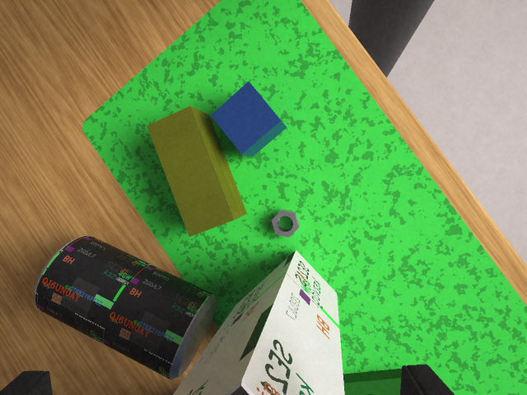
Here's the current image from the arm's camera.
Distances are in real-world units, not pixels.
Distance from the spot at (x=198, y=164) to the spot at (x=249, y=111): 5.2 cm
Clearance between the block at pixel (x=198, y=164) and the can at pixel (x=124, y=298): 3.8 cm
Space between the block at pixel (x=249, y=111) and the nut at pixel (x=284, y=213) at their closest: 4.9 cm
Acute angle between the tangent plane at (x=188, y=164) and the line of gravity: 90°
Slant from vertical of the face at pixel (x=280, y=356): 0°
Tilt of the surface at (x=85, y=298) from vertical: 76°
